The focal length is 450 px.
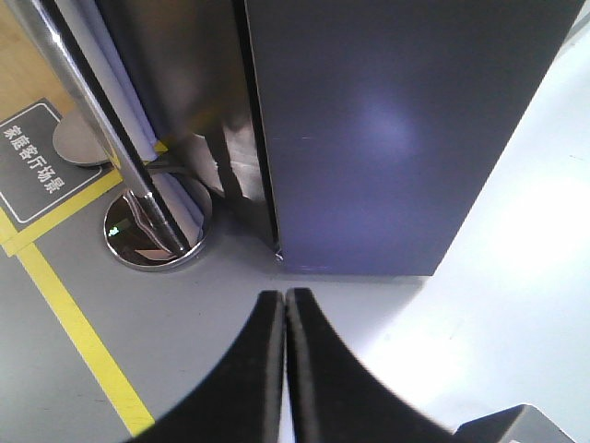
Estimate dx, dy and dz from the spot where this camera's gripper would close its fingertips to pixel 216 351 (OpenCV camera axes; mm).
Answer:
(-164, 326, 974)

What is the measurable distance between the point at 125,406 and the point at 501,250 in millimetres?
971

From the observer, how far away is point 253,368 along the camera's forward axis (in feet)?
0.258

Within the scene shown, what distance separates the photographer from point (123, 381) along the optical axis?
3.533 ft

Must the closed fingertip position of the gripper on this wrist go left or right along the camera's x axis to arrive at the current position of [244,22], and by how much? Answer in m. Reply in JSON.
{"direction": "left", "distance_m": 0.050}

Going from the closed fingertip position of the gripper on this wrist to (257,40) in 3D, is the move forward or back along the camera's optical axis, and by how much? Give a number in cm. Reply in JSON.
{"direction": "forward", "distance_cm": 45.6}

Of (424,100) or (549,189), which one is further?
(549,189)

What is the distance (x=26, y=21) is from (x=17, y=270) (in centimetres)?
76.7

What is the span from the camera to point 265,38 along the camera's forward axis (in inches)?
22.35

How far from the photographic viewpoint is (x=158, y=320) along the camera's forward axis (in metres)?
1.142

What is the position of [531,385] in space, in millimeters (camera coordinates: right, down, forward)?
(533, 396, 997)

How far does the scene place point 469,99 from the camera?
0.608m

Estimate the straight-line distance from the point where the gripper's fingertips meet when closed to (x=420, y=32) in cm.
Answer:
49.7

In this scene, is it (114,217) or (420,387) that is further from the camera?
(114,217)

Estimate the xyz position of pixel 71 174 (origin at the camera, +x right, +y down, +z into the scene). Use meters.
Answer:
(-0.640, -0.082, 1.379)

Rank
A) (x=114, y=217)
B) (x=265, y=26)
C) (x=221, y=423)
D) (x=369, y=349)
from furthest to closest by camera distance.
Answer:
(x=114, y=217) > (x=369, y=349) > (x=265, y=26) > (x=221, y=423)

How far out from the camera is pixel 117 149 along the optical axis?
0.988 metres

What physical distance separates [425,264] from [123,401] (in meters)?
0.756

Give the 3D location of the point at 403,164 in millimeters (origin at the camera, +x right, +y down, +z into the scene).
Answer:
(192, -61, 741)

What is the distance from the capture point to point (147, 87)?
3.591ft

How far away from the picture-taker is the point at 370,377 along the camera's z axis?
76mm

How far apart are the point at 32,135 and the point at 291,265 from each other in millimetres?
957

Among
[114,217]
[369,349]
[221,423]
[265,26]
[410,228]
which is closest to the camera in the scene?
[221,423]

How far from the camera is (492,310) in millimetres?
1084

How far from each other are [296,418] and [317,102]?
0.594 meters

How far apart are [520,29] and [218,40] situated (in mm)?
383

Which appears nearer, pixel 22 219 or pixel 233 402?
pixel 233 402
